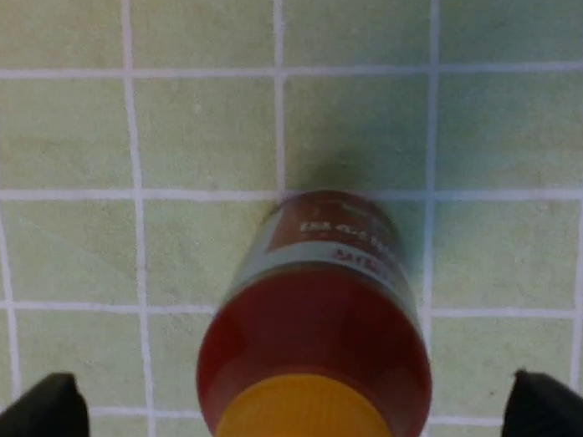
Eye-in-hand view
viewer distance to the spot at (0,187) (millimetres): 256
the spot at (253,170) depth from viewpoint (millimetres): 249
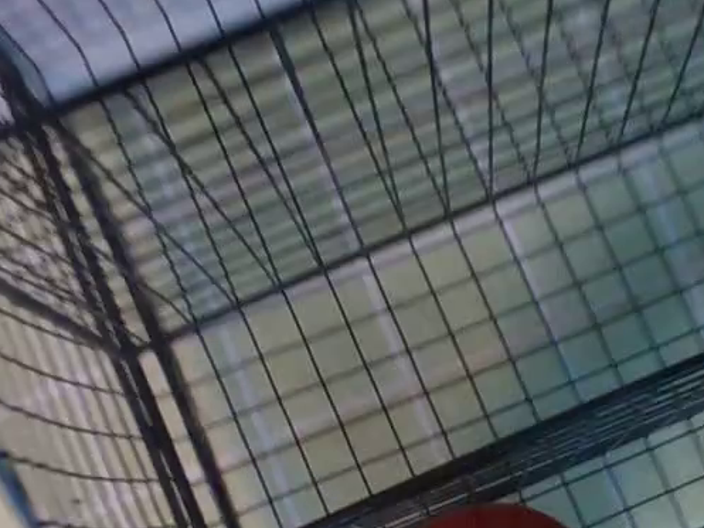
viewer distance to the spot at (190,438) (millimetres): 412
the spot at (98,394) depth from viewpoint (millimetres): 417
